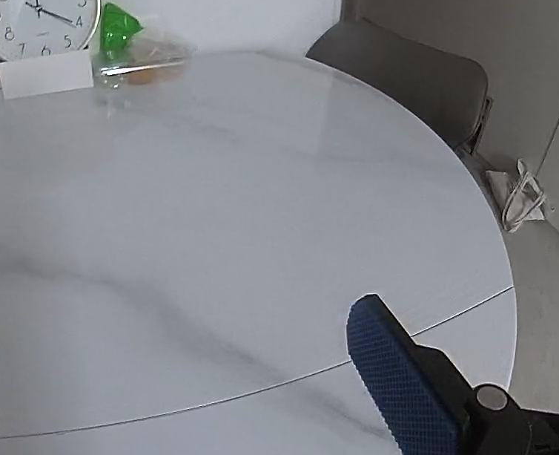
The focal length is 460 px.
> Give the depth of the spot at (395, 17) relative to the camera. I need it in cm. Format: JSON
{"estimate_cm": 252.7}
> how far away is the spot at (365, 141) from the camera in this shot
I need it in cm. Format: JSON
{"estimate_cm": 80.3}
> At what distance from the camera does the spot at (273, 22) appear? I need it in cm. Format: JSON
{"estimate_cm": 104.9}
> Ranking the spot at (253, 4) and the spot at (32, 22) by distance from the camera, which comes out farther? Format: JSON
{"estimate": "spot at (253, 4)"}
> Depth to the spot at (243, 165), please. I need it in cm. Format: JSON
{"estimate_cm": 70.3}
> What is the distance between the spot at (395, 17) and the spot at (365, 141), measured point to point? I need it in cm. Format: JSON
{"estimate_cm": 212.2}
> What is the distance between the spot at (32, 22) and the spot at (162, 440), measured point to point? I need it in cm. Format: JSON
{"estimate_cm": 79.4}
